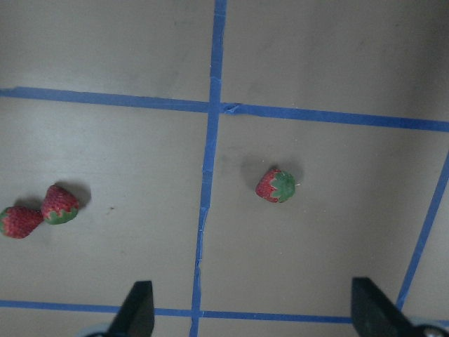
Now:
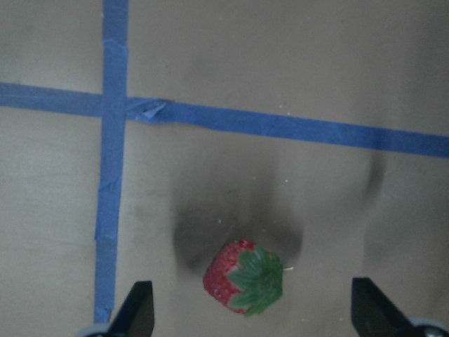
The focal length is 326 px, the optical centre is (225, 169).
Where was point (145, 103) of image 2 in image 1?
[229, 105]
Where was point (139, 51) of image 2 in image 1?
[226, 81]
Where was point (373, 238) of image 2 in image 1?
[340, 167]
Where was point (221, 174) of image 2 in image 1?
[264, 138]
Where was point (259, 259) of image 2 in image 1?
[284, 175]
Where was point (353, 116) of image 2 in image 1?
[328, 107]
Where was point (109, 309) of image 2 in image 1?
[207, 207]
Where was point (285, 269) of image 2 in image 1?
[295, 185]
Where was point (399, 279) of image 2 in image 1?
[354, 188]
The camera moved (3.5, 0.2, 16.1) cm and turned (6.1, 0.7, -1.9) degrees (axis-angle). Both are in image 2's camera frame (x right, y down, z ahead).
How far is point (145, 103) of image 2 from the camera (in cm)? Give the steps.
Same point in image 1: (229, 105)
Lens distortion: small
With the camera's turn undone = (229, 105) rotated by (-6.1, -0.7, 1.9) degrees = (227, 141)
Shift in x = 227 - 145 = 82 px
Pixels from centre = 227 - 225 = 2 px
Depth = (focal length × move right - pixels from centre × move ahead) / shift = (326 × 3.5 - 2 × 16.1) / 82 = (1141 - 32.2) / 82 = 1108.8 / 82 = 13.5 cm
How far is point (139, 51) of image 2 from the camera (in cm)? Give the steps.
Same point in image 1: (226, 81)
Lens distortion: small
With the camera's turn undone = (226, 81) rotated by (-6.1, -0.7, 1.9) degrees = (224, 117)
Shift in x = 224 - 139 = 85 px
Pixels from centre = 224 - 225 = -1 px
Depth = (focal length × move right - pixels from centre × move ahead) / shift = (326 × 3.5 - (-1) × 16.1) / 85 = (1141 - (-16.1)) / 85 = 1157.1 / 85 = 13.6 cm
